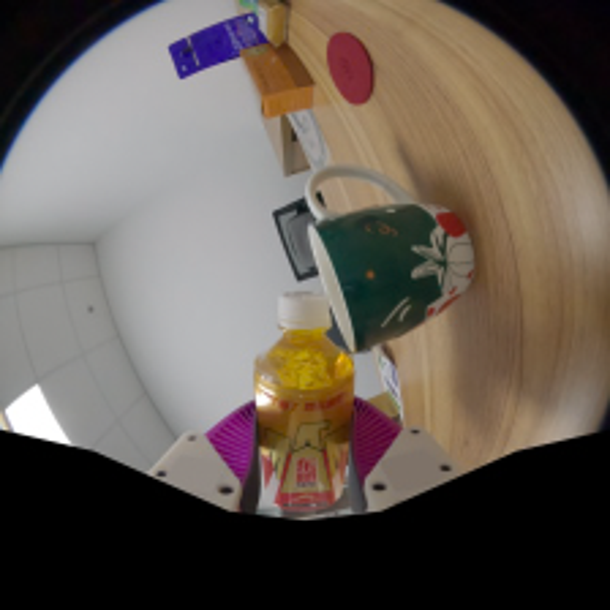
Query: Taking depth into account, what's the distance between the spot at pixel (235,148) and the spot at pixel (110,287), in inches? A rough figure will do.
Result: That's roughly 62 inches.
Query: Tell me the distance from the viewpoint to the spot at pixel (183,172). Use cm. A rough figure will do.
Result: Somewhere near 139 centimetres.
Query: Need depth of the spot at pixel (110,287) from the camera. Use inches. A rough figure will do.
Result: About 61 inches from the camera.
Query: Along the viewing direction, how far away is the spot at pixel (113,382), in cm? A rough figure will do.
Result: Around 135 centimetres.
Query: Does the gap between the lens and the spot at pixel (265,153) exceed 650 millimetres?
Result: Yep
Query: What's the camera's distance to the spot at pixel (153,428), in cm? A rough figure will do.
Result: I'd say 160 centimetres.
